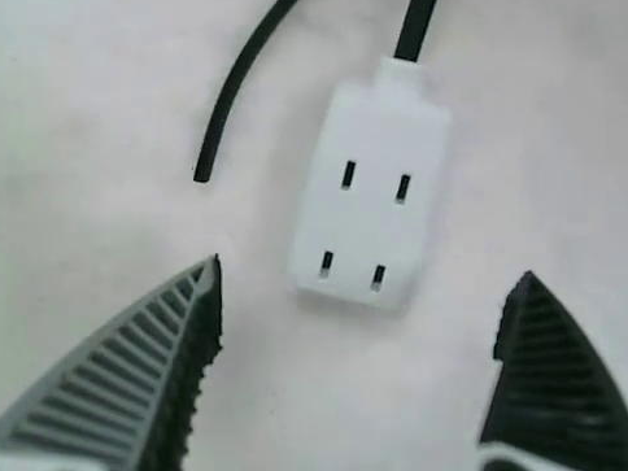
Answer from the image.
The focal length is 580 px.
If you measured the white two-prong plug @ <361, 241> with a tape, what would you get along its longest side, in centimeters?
6.4
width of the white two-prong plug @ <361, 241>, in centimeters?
3.2
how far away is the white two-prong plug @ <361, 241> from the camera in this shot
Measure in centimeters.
15.3
